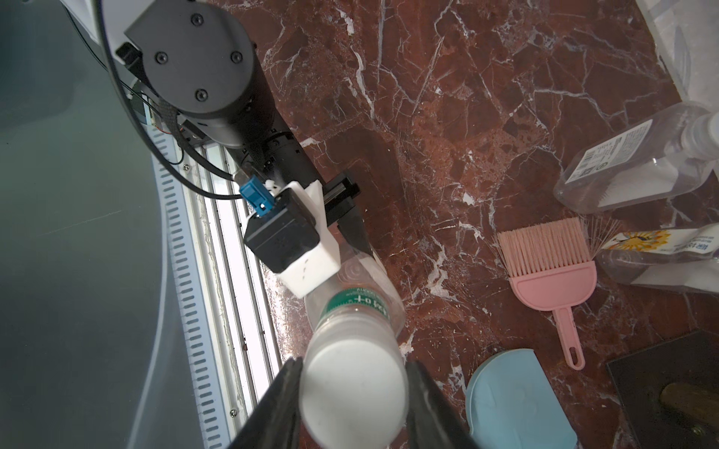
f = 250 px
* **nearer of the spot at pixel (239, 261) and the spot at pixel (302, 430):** The spot at pixel (302, 430).
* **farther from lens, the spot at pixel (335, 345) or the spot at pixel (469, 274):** The spot at pixel (469, 274).
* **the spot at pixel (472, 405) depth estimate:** 35.3 cm.
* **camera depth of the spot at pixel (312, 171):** 21.5 cm.
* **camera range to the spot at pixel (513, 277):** 36.8 cm.
